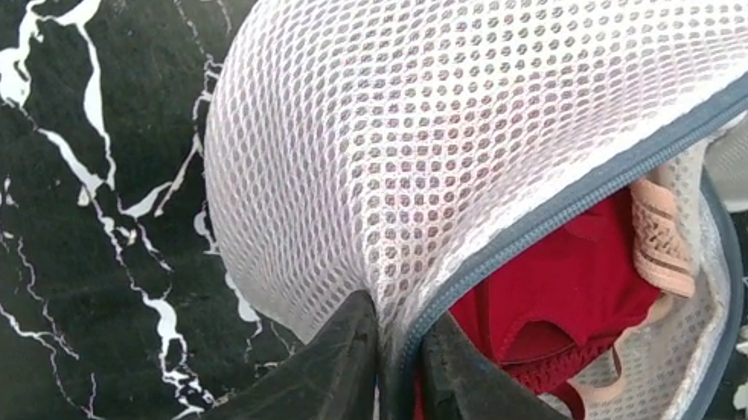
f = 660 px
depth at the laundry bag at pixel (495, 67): 143 mm
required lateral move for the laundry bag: right
